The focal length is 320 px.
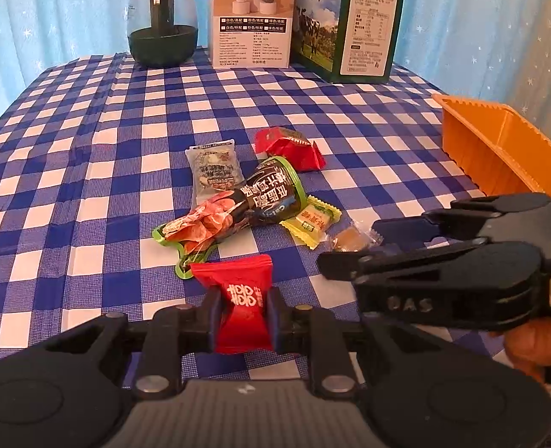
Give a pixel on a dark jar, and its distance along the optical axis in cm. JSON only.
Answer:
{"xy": [163, 28], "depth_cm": 44.5}

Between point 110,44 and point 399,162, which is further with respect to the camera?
point 110,44

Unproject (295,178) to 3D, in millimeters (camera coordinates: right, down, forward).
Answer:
(15, -34, 237)

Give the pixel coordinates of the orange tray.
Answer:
(505, 147)

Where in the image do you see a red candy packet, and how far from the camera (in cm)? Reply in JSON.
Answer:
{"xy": [241, 296], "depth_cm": 14.5}

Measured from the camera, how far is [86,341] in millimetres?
75

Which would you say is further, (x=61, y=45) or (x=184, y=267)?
(x=61, y=45)

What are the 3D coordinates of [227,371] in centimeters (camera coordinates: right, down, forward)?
(-2.5, 8.3, 16.4)

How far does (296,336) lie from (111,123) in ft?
1.102

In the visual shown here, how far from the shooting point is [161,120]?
0.334m

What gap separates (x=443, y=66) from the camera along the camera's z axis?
770mm

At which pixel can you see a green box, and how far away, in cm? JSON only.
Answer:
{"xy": [348, 21], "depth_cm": 40.0}

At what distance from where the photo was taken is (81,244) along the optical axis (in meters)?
0.207

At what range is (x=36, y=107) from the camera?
0.352 m

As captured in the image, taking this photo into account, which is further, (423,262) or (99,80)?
(99,80)

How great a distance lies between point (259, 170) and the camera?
0.237m

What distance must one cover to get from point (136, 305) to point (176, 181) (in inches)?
4.85

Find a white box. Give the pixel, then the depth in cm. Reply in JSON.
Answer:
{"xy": [252, 15], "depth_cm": 42.8}

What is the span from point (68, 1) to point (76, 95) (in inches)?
19.70

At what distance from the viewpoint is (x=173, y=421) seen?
48 mm

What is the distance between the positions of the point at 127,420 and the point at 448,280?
0.118 meters

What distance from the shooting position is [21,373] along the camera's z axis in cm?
4.9
